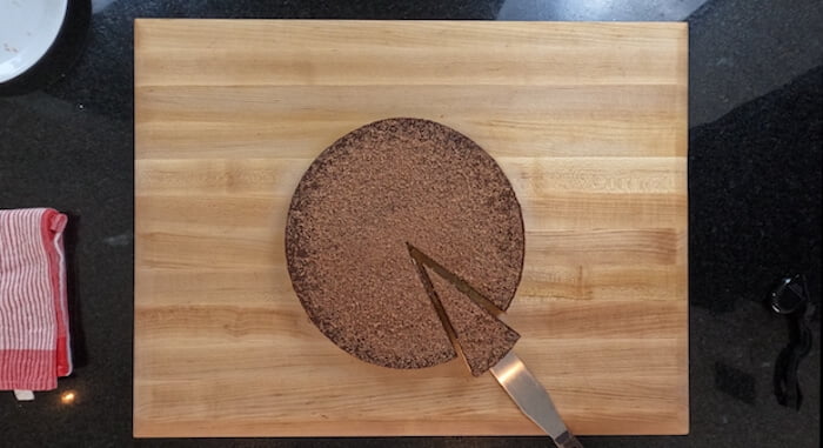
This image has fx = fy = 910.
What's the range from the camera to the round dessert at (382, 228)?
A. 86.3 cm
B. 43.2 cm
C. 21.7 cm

A. 86.3 cm

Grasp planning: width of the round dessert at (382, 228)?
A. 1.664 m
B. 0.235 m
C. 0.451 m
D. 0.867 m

B. 0.235 m

